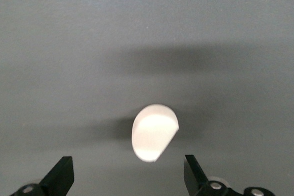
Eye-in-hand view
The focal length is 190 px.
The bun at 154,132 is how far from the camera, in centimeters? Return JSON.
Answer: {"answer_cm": 21.3}
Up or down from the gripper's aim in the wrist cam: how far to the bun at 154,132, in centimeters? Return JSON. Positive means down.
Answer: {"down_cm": -1.7}
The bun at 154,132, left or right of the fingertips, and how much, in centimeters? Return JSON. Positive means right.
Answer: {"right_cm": 2.4}
